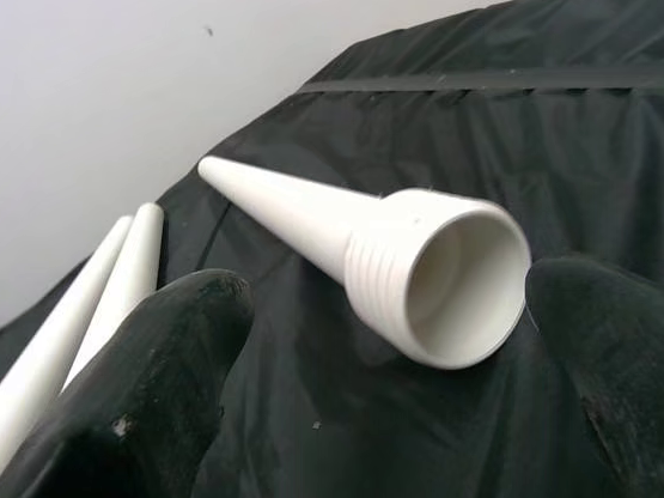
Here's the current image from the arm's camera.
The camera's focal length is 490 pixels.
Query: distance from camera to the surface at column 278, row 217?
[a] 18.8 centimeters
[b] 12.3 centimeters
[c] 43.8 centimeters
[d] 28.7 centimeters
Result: a
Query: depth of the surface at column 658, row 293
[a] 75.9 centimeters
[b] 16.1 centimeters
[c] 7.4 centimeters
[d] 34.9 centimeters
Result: c
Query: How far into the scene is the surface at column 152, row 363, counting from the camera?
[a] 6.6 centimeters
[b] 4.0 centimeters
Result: a
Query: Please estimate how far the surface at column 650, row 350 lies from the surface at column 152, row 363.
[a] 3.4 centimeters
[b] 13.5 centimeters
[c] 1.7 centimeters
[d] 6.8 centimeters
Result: d
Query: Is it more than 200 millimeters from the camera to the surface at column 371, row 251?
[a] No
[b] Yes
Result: a
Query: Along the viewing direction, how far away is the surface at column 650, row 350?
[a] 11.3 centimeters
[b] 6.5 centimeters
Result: b
